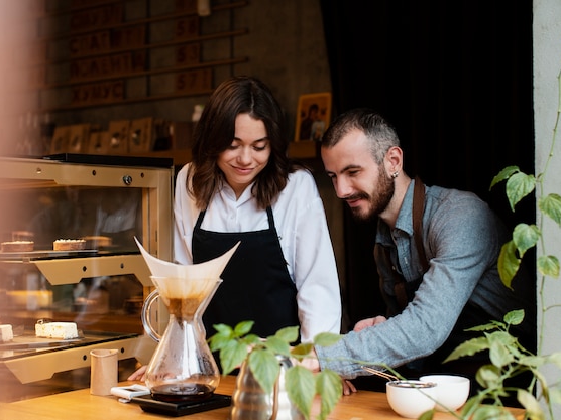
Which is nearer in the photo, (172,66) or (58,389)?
(58,389)

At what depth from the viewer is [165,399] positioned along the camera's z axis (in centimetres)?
154

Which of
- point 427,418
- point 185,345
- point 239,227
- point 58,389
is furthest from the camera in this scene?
point 239,227

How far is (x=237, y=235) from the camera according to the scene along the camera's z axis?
6.98 ft

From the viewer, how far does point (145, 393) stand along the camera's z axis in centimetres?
165

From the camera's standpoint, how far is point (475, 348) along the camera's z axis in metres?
1.00

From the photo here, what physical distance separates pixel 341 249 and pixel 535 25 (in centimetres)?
254

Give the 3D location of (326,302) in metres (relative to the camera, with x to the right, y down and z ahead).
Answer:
(0.12, 0.25, 2.08)

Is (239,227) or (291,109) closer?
(239,227)

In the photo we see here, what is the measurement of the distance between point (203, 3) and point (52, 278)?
3.28 meters

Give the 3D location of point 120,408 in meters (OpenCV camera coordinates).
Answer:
(-0.34, 0.42, 1.61)

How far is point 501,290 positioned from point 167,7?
3.61 m

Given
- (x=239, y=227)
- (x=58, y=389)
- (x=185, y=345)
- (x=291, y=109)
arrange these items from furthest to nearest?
(x=291, y=109) → (x=239, y=227) → (x=58, y=389) → (x=185, y=345)

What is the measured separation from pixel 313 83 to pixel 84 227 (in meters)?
2.68

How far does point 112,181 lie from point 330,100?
2474 mm

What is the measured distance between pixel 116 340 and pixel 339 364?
0.60 metres

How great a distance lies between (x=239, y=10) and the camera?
4.81 metres

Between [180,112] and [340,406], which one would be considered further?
[180,112]

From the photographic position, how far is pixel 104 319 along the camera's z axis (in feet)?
6.82

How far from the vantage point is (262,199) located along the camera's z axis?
2129 millimetres

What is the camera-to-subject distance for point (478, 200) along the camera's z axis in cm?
219

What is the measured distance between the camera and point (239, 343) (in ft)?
3.15

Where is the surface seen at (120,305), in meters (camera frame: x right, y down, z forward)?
(-0.43, 0.26, 2.09)
